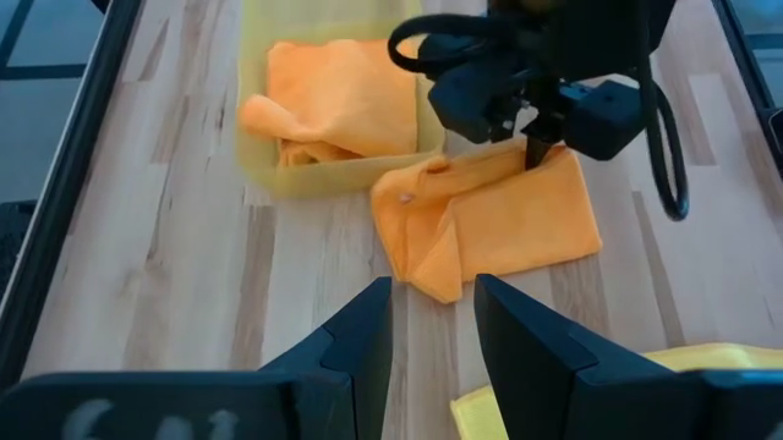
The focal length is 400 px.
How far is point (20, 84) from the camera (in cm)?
163.9
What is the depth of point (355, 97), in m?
0.38
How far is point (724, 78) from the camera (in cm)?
42.2
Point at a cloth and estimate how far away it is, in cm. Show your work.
Location: (335, 109)
Edge pixels: (243, 104), (414, 100)
Size in pixels = sqrt((414 - 243)**2 + (104 - 100)**2) = 171 px
Real size ~ 17.0 cm
Depth = focal length * real size / size in pixels = 400 * 17.0 / 171 = 39.8 cm
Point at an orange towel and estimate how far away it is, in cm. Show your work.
Location: (477, 218)
Edge pixels: (385, 248), (584, 185)
Size in pixels = sqrt((584 - 385)**2 + (248 - 185)**2) = 209 px
Real size ~ 19.1 cm
Depth = focal length * real size / size in pixels = 400 * 19.1 / 209 = 36.6 cm
